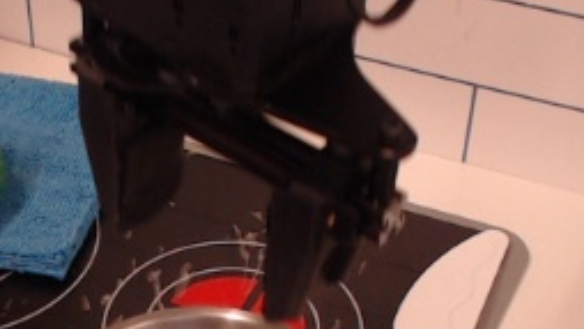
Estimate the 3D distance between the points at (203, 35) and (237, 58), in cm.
1.0
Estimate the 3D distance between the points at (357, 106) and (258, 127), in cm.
3.1
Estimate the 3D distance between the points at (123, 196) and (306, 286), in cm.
6.3
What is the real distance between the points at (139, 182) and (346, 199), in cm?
7.4
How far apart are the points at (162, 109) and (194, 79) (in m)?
0.031
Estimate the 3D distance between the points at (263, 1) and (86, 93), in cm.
6.9
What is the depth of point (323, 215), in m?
0.328
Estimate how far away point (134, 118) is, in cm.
36.5
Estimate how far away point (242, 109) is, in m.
0.350
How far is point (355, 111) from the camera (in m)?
0.322
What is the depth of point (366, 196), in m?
0.329
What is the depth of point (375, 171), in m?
0.322
